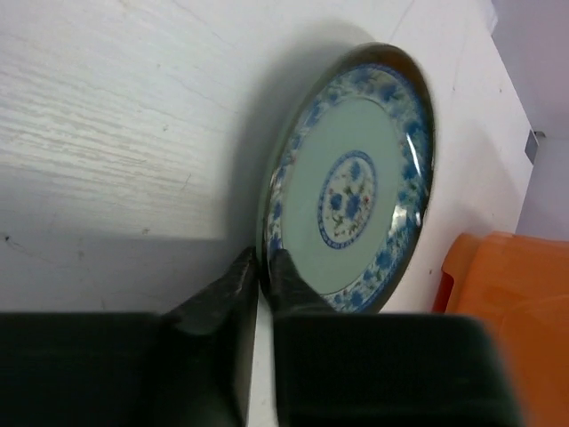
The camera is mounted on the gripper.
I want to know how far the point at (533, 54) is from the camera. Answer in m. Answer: 0.394
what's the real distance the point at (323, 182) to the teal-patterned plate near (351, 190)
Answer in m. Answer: 0.026
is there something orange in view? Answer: yes, on the right side
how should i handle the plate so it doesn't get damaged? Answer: hold it gently but firmly by the rim, and set it down slowly so it doesn't chip.
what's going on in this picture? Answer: a dark gripper is at the edge of a plate with a blue floral pattern, over a whitish surface with an orange object off to the right.
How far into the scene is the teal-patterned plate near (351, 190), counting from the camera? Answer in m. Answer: 0.188
